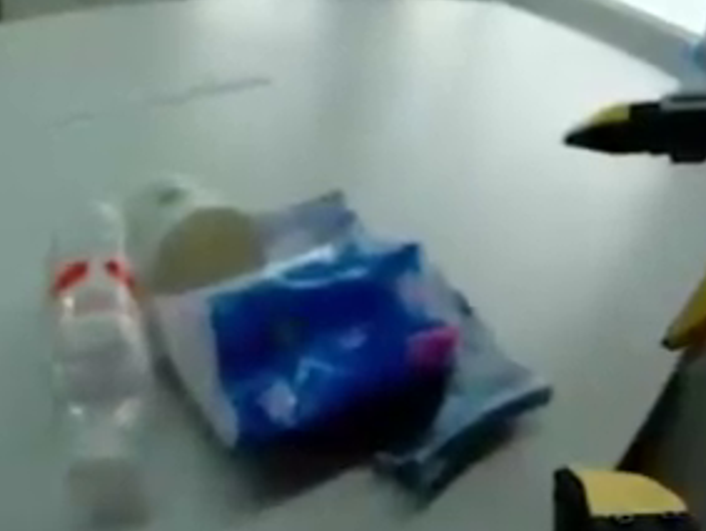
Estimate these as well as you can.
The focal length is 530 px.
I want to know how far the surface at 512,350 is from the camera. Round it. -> The scene depth at the surface at 512,350 is 34 centimetres.
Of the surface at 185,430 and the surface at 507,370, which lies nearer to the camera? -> Checking the surface at 185,430 against the surface at 507,370, the one with less depth is the surface at 185,430.
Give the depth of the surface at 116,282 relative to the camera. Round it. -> The surface at 116,282 lies at roughly 24 centimetres from the camera.
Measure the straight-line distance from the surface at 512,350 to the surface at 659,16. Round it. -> The surface at 512,350 and the surface at 659,16 are 236 centimetres apart.
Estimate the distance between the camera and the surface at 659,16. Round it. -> The surface at 659,16 sits 191 centimetres from the camera.
